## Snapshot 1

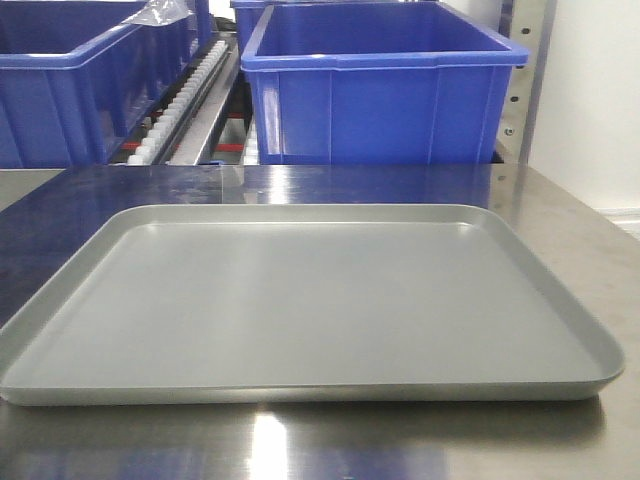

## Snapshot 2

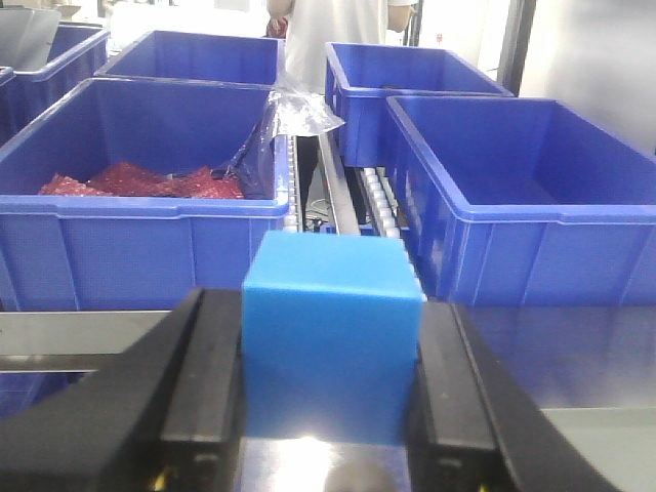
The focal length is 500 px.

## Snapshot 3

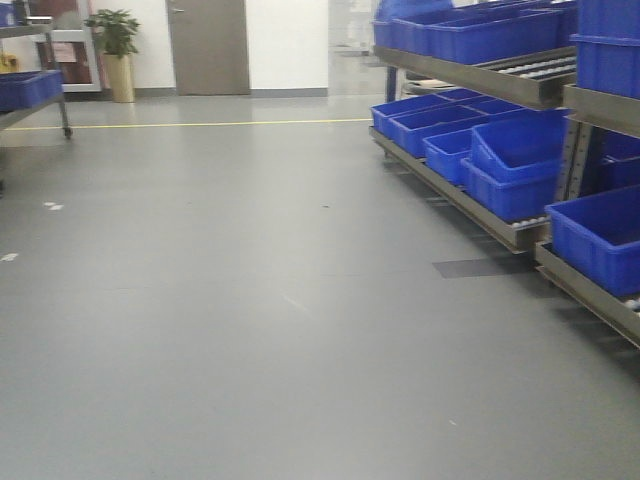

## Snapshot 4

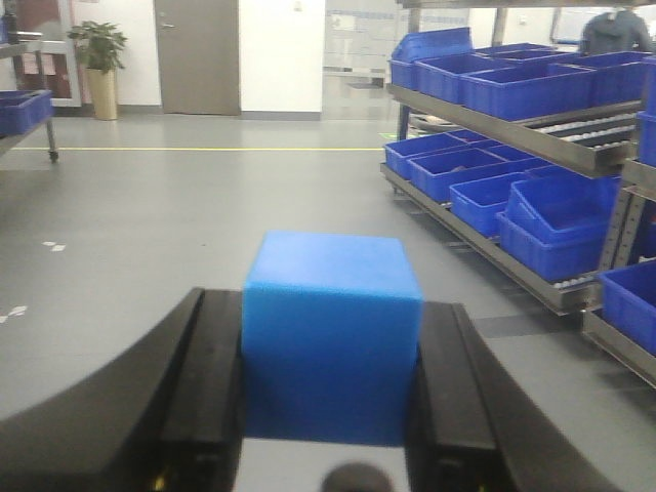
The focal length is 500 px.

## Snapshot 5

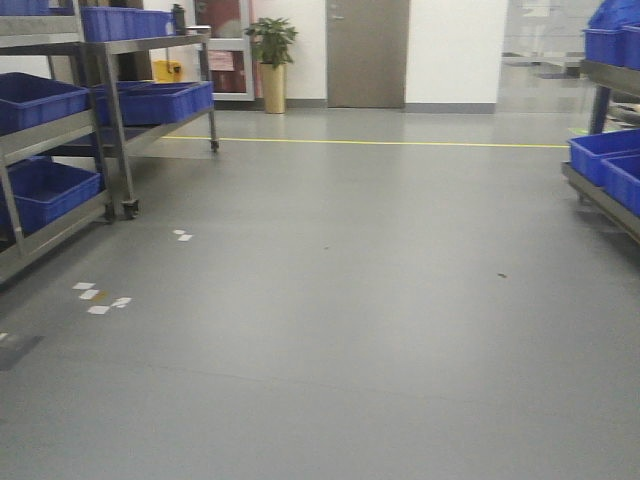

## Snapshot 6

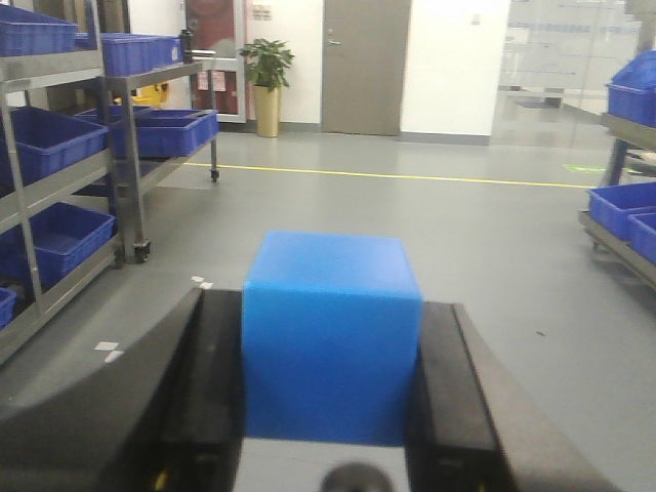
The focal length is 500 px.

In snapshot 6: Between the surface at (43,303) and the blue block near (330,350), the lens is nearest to the blue block near (330,350).
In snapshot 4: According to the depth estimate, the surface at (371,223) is 292 centimetres from the camera.
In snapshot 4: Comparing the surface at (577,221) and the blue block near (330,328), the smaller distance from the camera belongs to the blue block near (330,328).
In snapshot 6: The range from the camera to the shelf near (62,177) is 198 centimetres.
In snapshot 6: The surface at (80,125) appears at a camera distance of 219 centimetres.
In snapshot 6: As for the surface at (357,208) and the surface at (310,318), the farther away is the surface at (357,208).
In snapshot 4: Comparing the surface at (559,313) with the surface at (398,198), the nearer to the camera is the surface at (559,313).
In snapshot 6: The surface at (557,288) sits 232 centimetres from the camera.
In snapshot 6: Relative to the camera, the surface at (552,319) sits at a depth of 208 centimetres.
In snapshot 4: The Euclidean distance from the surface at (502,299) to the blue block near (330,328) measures 225 centimetres.
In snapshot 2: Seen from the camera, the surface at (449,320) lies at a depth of 11 centimetres.
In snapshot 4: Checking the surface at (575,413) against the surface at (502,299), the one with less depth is the surface at (575,413).
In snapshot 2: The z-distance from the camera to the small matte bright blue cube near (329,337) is 9 centimetres.
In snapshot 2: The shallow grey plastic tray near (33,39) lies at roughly 120 centimetres from the camera.
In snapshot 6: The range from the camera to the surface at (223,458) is 8 centimetres.
